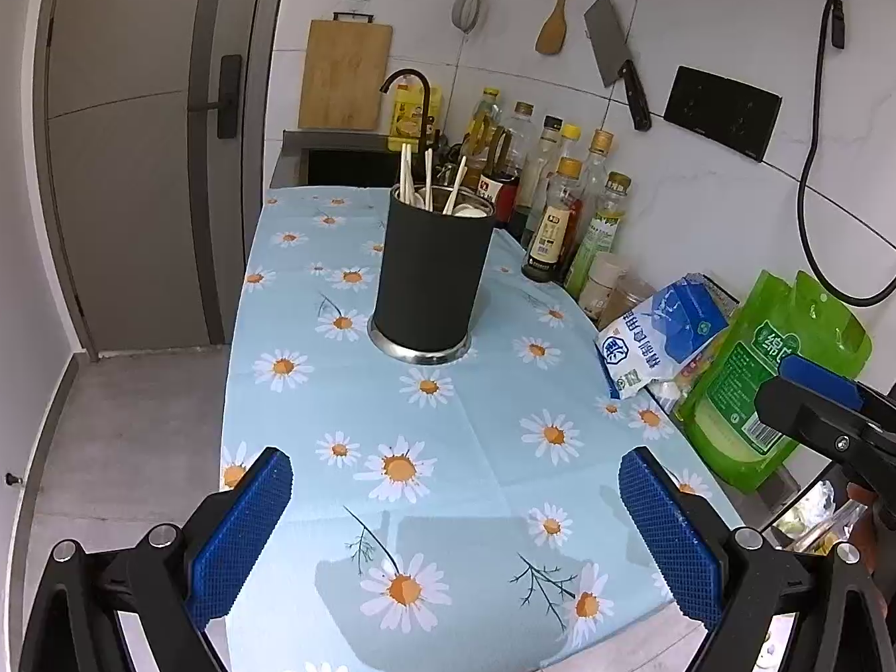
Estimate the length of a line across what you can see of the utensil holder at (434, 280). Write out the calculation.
True size ~ 19.5 cm
Edge pixels: (417, 363), (445, 187)
Size in the image = sqrt((445 - 417)**2 + (363 - 187)**2) = 178 px
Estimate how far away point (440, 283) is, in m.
0.392
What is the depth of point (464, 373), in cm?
44.0
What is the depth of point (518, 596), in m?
0.254
